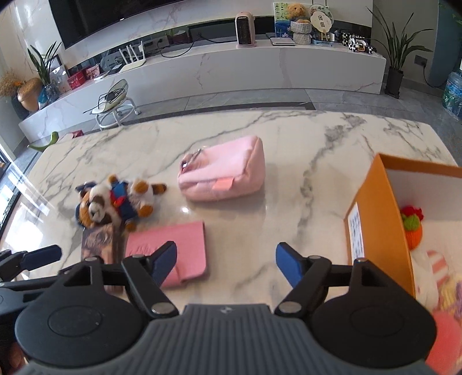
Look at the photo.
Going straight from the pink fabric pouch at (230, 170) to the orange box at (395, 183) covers 184 mm.
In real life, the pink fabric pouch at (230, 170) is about 118 mm long.
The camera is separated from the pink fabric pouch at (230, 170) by 240 mm.
